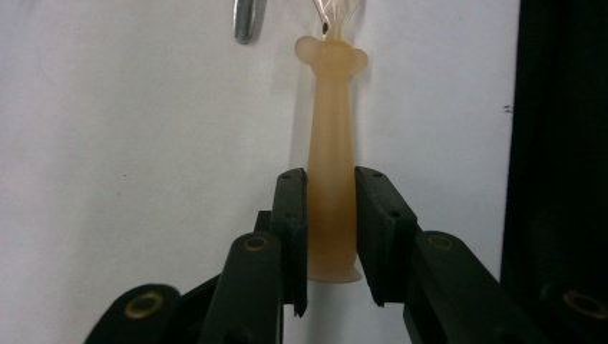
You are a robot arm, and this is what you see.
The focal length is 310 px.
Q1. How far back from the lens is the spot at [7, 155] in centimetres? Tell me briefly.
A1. Estimated at 12.4 cm.

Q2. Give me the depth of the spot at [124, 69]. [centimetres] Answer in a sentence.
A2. That's 12.5 cm.

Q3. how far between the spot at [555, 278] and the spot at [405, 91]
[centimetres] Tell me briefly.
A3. Just about 8.4 cm.

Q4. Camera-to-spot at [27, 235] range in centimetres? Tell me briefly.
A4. Roughly 12.0 cm.

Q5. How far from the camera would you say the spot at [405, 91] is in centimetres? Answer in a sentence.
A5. That's 11.9 cm.

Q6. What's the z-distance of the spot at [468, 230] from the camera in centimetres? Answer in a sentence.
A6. I'd estimate 11.2 cm.

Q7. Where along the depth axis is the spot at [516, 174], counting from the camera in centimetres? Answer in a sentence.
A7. I'd estimate 11.3 cm.

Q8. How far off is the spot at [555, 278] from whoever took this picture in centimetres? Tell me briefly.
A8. 10.7 cm, roughly.

